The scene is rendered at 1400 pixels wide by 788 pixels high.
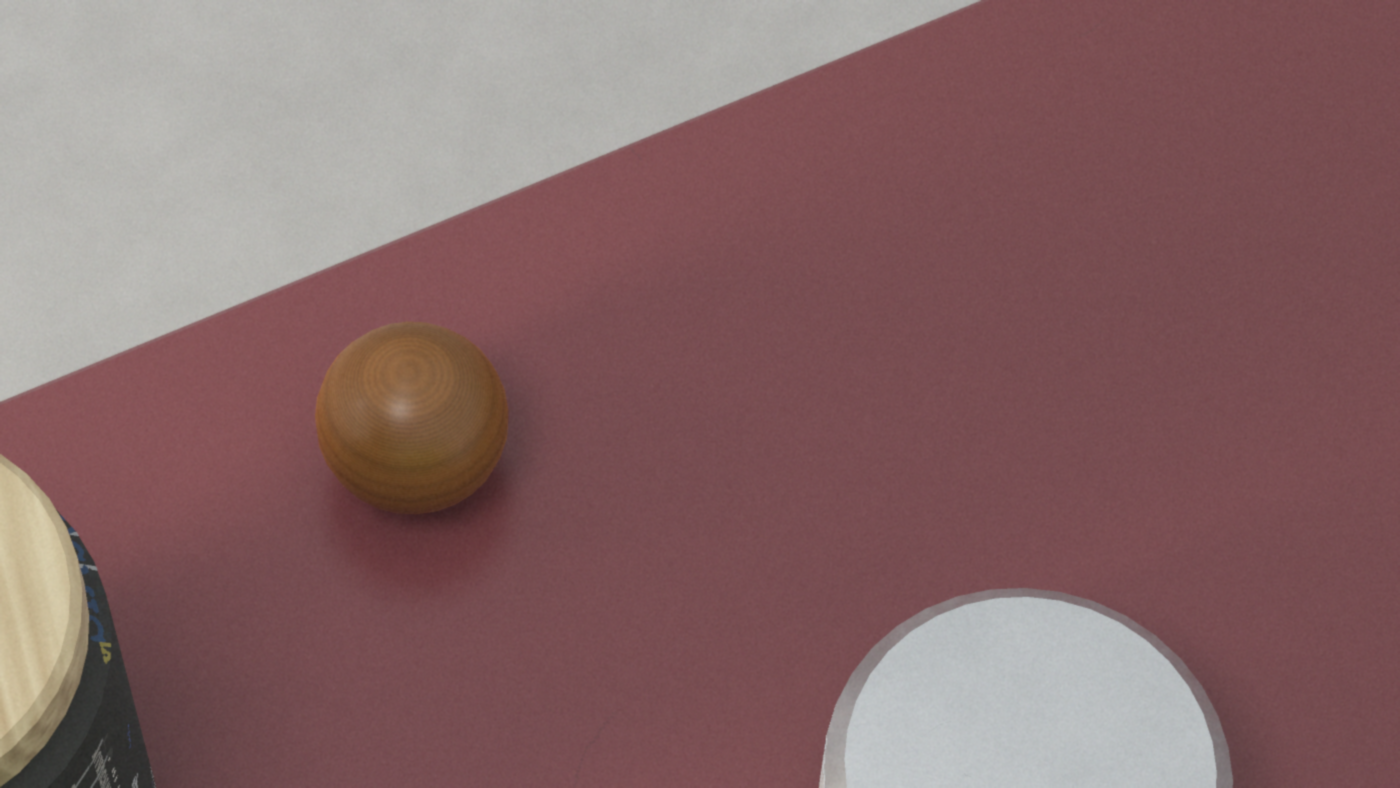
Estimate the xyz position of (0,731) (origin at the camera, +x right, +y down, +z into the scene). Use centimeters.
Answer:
(-12.7, 6.1, 67.9)

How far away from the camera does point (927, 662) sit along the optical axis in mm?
785

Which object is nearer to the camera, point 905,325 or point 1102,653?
point 1102,653

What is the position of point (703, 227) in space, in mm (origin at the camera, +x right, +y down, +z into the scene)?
(1, -39, 875)

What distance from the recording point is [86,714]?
702mm

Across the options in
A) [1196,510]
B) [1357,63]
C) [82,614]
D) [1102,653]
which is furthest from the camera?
[1357,63]

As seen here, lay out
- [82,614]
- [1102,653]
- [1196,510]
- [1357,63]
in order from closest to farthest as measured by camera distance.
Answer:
[82,614], [1102,653], [1196,510], [1357,63]

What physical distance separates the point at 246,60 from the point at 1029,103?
2.915ft

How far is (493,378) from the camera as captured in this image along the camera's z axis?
0.818 m

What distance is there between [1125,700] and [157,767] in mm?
207

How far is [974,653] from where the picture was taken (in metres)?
0.786

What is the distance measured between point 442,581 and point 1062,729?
0.474 ft

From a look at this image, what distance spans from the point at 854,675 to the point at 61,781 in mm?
175

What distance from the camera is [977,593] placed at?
797 millimetres

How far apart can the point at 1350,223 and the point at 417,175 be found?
871 millimetres

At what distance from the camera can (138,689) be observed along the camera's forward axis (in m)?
0.815

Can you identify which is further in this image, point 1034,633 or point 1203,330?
point 1203,330

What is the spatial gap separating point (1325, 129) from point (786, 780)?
213 mm

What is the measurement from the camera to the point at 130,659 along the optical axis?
81.8cm

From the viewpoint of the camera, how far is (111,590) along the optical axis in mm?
826

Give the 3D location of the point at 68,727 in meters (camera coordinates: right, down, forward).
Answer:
(-0.118, 0.062, 0.699)

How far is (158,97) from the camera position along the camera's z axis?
1.719 meters
